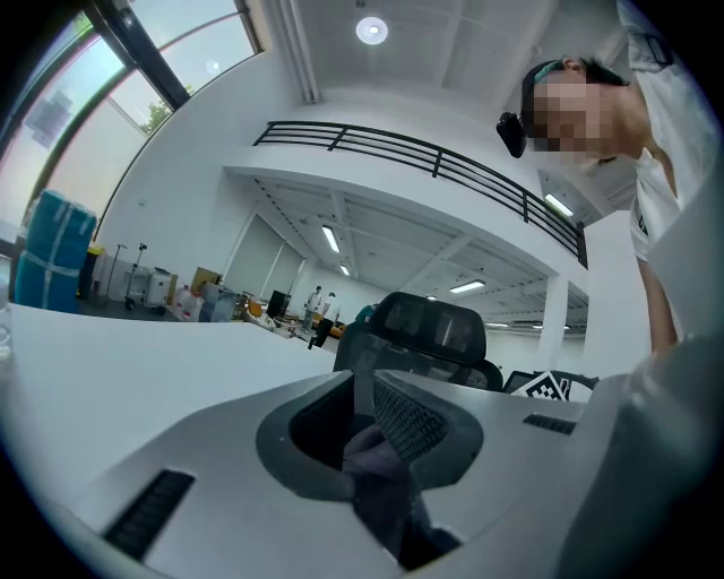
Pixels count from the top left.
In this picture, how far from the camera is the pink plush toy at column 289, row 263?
The camera can't see the pink plush toy from here.
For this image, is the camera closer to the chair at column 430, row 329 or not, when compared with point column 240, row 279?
Yep.
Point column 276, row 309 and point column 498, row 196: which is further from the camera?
Point column 276, row 309.
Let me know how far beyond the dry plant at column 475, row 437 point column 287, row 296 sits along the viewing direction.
I can't find the dry plant in this picture.
